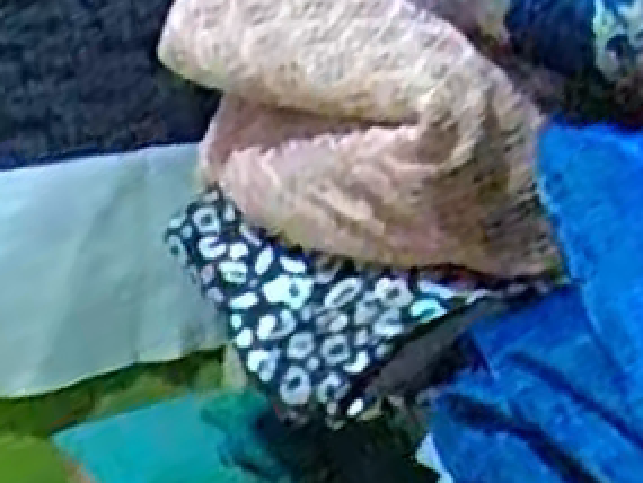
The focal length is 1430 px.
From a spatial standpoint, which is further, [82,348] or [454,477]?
[82,348]

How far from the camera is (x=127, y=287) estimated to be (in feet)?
4.447

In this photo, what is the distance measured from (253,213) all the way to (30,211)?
0.293 metres

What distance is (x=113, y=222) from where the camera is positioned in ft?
4.317

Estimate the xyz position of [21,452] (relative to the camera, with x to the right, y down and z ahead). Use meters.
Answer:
(-0.295, 0.207, 1.390)

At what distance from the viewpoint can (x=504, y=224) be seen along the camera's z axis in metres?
0.921

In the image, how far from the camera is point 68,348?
135.9 centimetres

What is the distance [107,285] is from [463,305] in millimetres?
502

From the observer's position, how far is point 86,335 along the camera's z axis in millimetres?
1360

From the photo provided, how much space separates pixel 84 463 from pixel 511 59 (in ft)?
1.870

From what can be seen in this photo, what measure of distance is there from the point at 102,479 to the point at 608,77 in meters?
0.615

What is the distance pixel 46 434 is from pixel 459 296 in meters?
0.597

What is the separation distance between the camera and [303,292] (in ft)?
3.311

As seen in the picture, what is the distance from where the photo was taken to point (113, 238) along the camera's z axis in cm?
132.3

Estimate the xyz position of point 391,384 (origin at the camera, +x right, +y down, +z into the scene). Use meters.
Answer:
(0.046, 0.094, 0.940)

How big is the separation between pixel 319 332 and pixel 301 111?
0.151 m

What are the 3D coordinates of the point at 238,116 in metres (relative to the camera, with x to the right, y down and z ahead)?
(-0.060, -0.090, 1.031)

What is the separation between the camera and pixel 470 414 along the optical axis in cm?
87.1

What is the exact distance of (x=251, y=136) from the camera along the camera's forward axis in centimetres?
103.0
